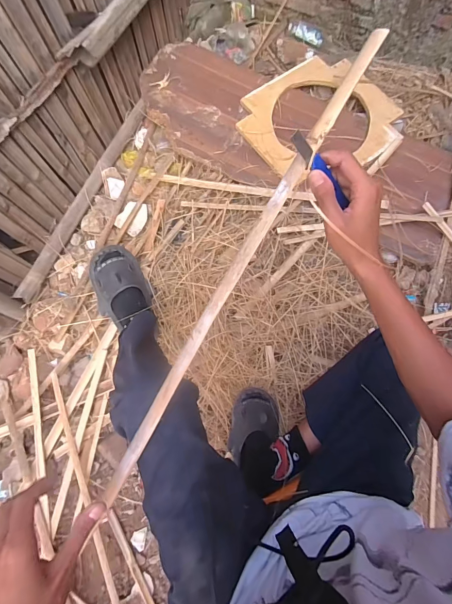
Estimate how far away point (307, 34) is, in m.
1.274
